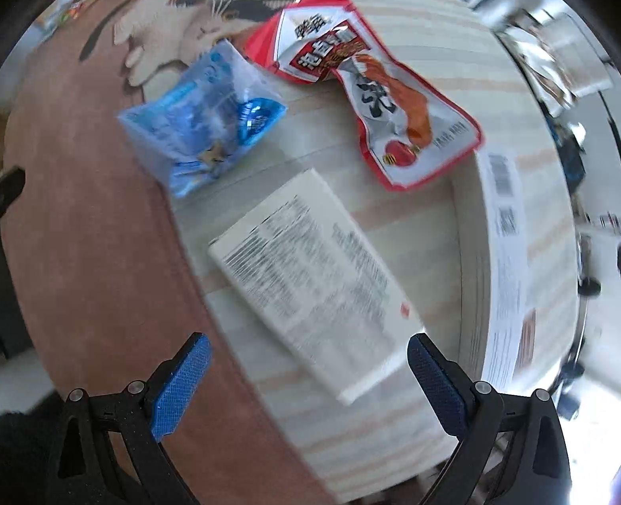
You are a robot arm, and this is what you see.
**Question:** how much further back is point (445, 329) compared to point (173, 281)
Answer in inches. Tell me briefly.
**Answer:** The extra depth of point (445, 329) over point (173, 281) is 1.0 in.

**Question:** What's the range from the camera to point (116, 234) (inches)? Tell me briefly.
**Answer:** The depth of point (116, 234) is 5.2 in.

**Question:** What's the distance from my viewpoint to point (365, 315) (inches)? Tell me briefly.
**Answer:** Looking through the camera, point (365, 315) is about 5.8 in away.

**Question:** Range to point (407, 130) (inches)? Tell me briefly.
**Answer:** Seen from the camera, point (407, 130) lies at a depth of 5.4 in.

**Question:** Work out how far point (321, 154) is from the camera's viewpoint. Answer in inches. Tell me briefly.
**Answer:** The camera is separated from point (321, 154) by 5.5 in.

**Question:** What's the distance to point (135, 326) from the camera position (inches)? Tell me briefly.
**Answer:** The camera is separated from point (135, 326) by 5.5 in.

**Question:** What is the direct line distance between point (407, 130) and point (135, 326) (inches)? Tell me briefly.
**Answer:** Point (135, 326) lies at a distance from point (407, 130) of about 9.2 in.

